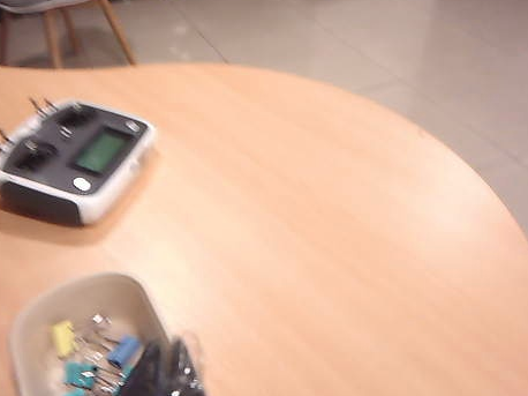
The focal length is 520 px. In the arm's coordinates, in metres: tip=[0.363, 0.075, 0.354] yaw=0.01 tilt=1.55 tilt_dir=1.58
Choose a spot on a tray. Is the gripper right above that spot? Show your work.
Tray: pixel (32, 335)
Going straight down, the gripper lands: below the image
Gap right in the image ~ -0.167 m
Gap up in the image ~ 0.219 m
Image right, in the arm's axes = (cos(yaw), sin(yaw)) = (cos(0.01), sin(0.01)) = (1.000, 0.010)
Image up, in the arm's axes = (-sin(yaw), cos(yaw)) = (-0.010, 1.000)
Move = gap right * image right + gap up * image up = -0.167 * (1.000, 0.010) + 0.219 * (-0.010, 1.000) = (-0.169, 0.217) m
Target = tip + move = (0.363, 0.075) + (-0.169, 0.217) = (0.194, 0.292) m
Distance to move = sqrt((-0.169)**2 + 0.217**2) = 0.275 m
Lined up (within 0.02 m)? 0.275 >= 0.02, so no
